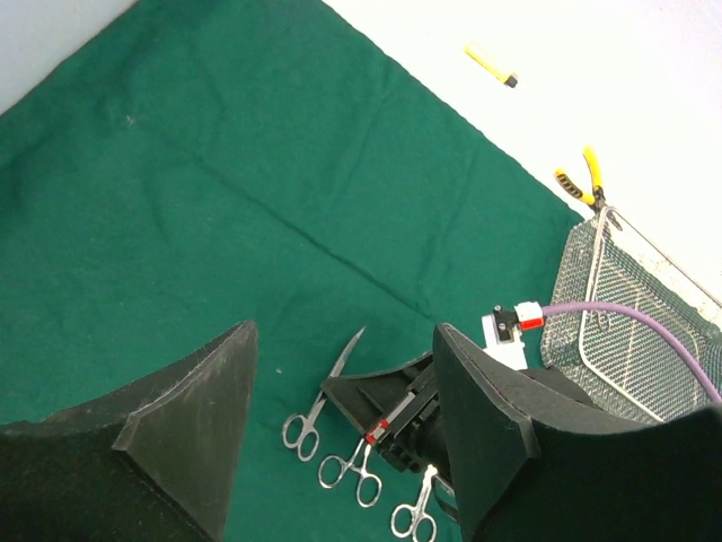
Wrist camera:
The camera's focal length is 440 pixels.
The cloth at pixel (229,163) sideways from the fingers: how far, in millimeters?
About 128 millimeters left, I think.
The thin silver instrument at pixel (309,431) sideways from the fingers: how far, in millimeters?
About 44 millimeters left, I think.
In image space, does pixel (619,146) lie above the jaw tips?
Yes.
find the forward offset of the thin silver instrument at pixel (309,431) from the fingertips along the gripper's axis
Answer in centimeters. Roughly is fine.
7 centimeters more.
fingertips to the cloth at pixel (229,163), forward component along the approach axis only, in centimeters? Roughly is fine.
I'd say 29 centimeters.
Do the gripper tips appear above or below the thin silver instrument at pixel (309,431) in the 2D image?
The gripper tips appear above the thin silver instrument at pixel (309,431) in the 2D image.
